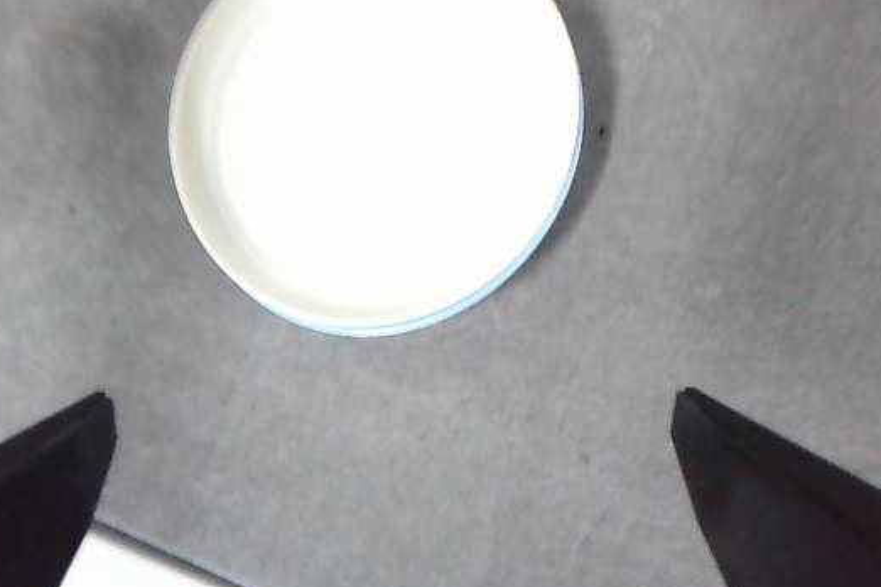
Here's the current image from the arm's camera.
**Along the tool's pointing axis, how far past the tip is the white plate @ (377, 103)?**
about 11.2 in

**Find the left/right offset of the white plate relative to the tips of the gripper.**
left by 0.3 in

